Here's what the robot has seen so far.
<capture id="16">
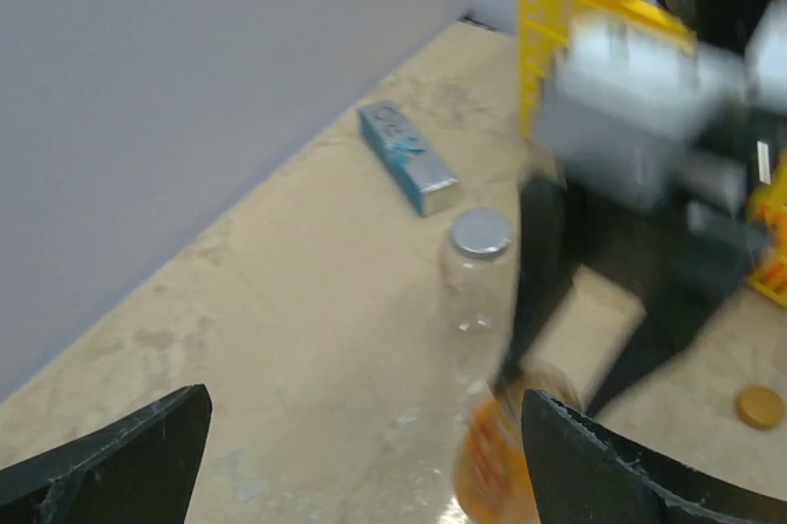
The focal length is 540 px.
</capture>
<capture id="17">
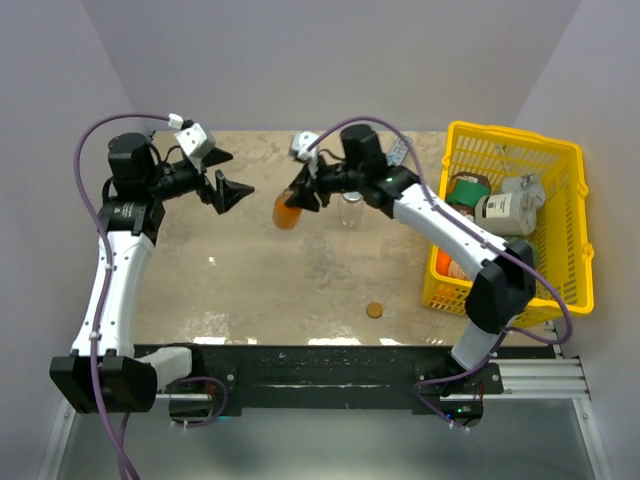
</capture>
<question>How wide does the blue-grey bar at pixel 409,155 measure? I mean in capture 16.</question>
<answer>Close to 6.2 cm.</answer>
